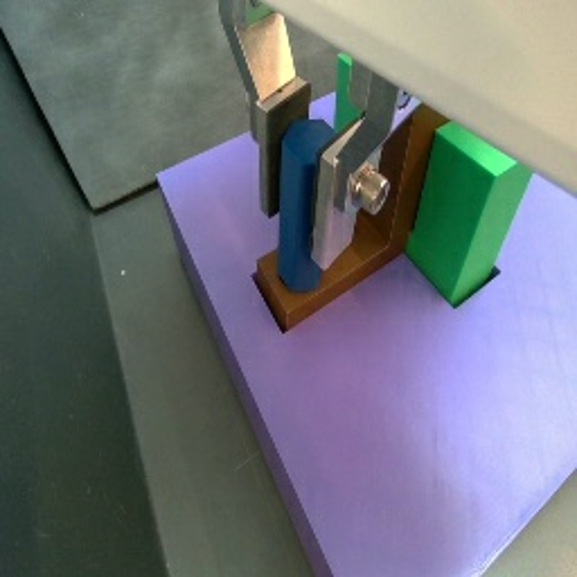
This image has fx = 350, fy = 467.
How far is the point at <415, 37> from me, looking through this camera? 0.06 metres.
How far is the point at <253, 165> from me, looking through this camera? 0.24 metres.
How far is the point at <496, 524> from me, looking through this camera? 0.12 metres.
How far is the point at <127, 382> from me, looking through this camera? 0.22 metres.
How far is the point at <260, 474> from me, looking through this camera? 0.19 metres.
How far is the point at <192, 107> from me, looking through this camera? 0.32 metres.
